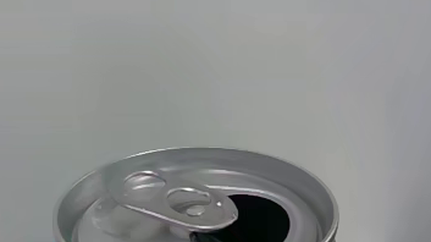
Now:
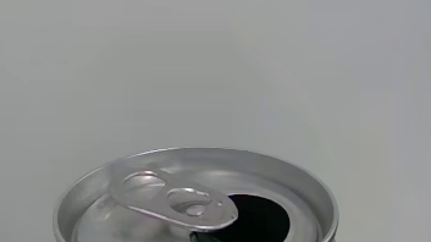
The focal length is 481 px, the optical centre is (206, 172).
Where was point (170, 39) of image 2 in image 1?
[132, 20]
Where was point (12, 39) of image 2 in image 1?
[34, 7]
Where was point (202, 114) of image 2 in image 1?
[154, 73]
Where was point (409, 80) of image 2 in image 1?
[328, 78]
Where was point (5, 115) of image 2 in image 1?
[26, 51]
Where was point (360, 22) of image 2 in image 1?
[280, 28]
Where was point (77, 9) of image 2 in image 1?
out of view
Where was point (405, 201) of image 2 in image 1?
[333, 178]
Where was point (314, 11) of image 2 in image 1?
[240, 15]
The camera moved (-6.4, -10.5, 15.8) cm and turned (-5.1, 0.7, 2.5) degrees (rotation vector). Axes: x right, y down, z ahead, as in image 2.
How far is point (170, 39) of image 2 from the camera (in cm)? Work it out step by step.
Match in image 1: (132, 20)
Lens distortion: small
With the camera's turn undone = (132, 20) rotated by (5.1, -0.7, -2.5) degrees = (116, -25)
Disparity in y = -25 − 39 = -64 px
Pixels from centre = -25 − 172 = -197 px
Depth = (focal length × move down − pixels from centre × move ahead) / disparity = (481 × (-10.5) − (-197) × 15.8) / (-64) = (-5050.5 − (-3112.6)) / (-64) = -1937.9 / (-64) = 30.3 cm
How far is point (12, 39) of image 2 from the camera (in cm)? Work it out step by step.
Match in image 1: (34, 7)
Lens distortion: small
With the camera's turn undone = (34, 7) rotated by (5.1, -0.7, -2.5) degrees = (13, -35)
Disparity in y = -35 − 39 = -74 px
Pixels from centre = -35 − 172 = -207 px
Depth = (focal length × move down − pixels from centre × move ahead) / disparity = (481 × (-10.5) − (-207) × 15.8) / (-74) = (-5050.5 − (-3270.6)) / (-74) = -1779.9 / (-74) = 24.1 cm
